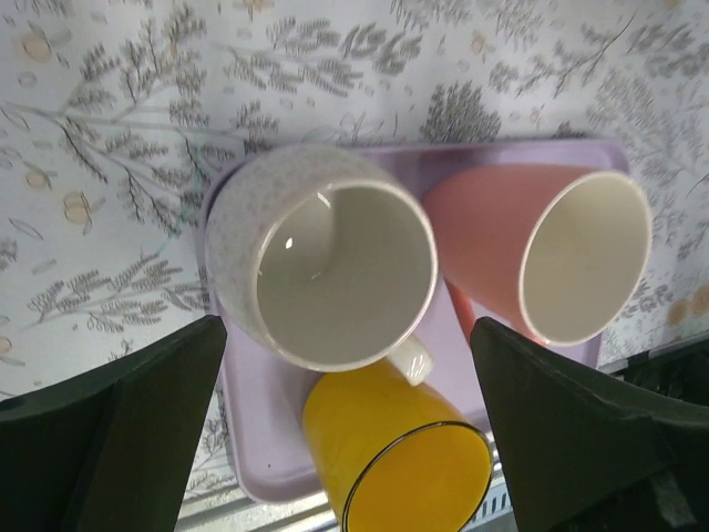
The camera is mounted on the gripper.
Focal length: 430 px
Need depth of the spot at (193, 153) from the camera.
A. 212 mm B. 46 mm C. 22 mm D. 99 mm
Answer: A.
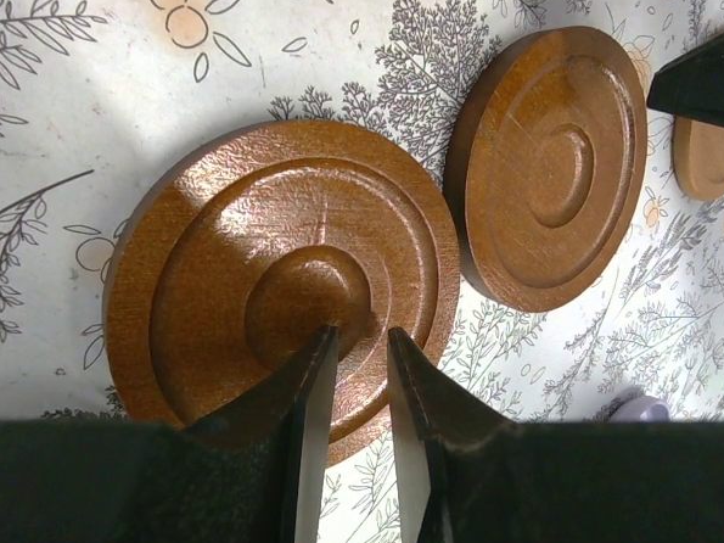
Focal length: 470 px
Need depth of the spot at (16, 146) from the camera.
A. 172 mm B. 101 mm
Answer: B.
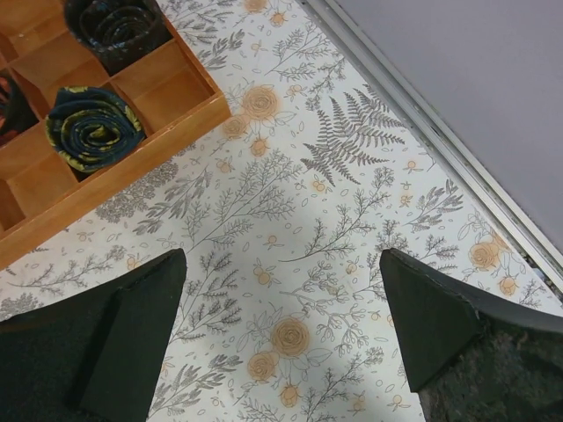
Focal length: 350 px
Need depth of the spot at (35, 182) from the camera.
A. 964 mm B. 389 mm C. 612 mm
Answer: B.
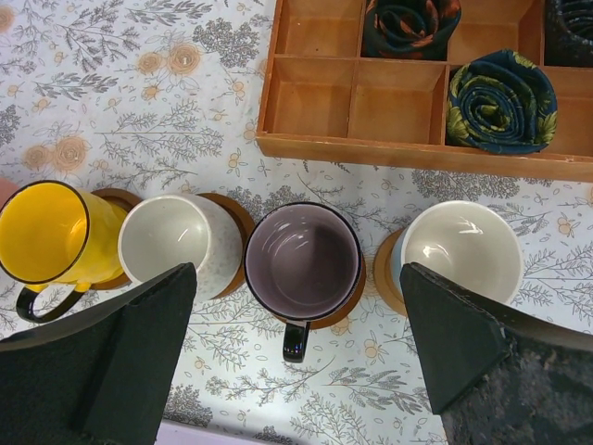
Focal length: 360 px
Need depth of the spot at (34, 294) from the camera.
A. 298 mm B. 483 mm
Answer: A.
